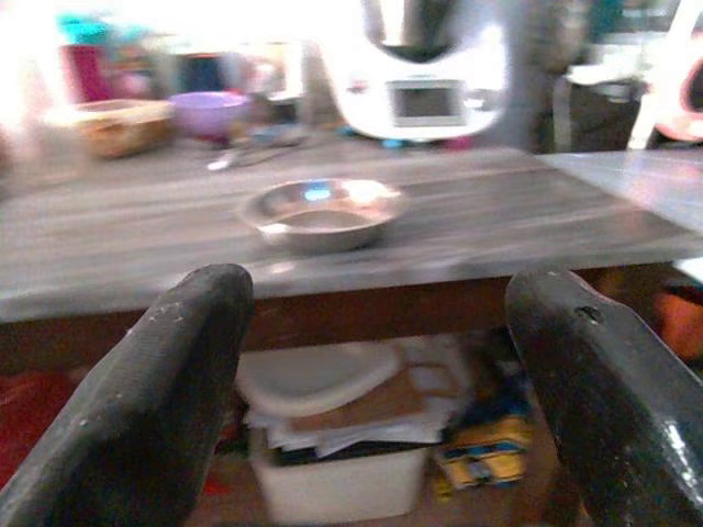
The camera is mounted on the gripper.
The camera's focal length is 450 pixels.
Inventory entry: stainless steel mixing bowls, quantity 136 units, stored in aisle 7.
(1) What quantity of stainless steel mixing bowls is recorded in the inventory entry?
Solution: The recorded quantity is 136 units.
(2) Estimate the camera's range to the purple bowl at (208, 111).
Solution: ~75.1 centimeters.
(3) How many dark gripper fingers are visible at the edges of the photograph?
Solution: Two.
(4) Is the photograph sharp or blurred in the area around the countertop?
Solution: Blurred.
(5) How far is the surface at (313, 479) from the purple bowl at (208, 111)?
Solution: ~68.2 centimeters.
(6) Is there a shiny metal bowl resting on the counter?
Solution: Yes.
